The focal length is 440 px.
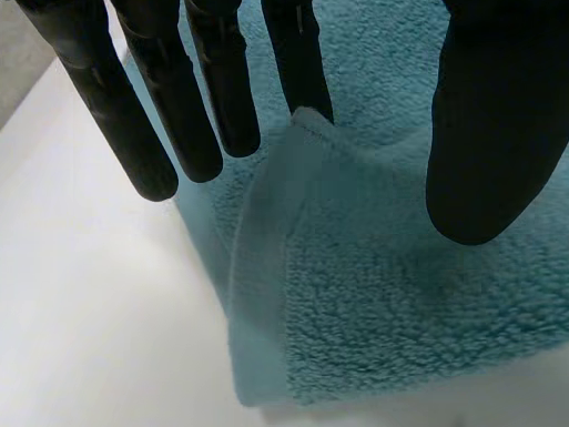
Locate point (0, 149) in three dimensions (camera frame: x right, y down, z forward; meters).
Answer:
(-0.319, -0.072, 0.489)

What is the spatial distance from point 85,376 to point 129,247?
0.226 ft

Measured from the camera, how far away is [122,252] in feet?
0.796

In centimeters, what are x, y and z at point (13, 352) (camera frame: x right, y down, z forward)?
(-16.3, 8.3, 25.9)

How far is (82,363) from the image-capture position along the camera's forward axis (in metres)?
0.217

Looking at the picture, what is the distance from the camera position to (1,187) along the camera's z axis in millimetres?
422

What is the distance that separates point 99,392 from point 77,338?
0.136 feet

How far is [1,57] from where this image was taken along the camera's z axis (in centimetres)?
51.5

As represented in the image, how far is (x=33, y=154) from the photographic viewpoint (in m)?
0.419

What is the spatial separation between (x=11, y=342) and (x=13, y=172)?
0.221 metres

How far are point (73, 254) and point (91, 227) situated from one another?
2.0cm

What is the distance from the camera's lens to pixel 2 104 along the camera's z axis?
0.526 m

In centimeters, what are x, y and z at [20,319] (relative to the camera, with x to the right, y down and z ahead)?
(-16.7, 6.7, 27.3)

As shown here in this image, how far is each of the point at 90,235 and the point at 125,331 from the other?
9.0 centimetres

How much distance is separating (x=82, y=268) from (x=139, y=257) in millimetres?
53

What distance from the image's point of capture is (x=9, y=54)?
1.708 ft

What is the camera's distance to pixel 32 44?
0.534m

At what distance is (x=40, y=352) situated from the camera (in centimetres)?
24.3

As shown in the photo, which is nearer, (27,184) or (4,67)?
(27,184)
